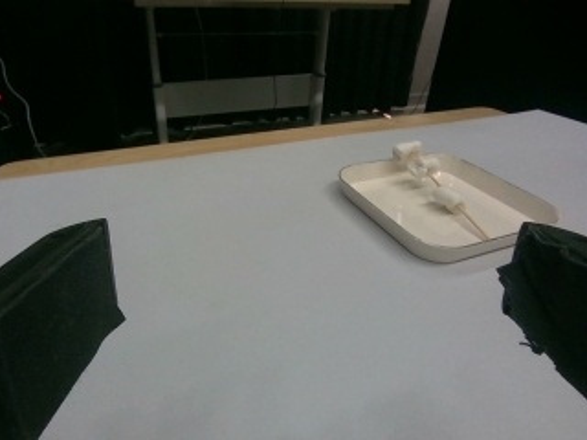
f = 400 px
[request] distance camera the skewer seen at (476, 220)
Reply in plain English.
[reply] I'd estimate 0.355 meters.
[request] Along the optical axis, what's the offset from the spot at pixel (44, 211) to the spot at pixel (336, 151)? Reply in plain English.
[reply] It's 0.155 meters farther away.
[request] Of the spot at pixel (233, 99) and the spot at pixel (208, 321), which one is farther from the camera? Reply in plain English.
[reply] I'd go with the spot at pixel (233, 99).
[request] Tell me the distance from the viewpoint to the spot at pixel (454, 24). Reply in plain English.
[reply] Close to 1.226 meters.
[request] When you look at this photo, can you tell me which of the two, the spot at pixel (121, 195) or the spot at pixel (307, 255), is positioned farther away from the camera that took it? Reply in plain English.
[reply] the spot at pixel (121, 195)
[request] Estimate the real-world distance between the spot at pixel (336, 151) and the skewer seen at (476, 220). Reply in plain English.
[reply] Somewhere around 0.182 meters.
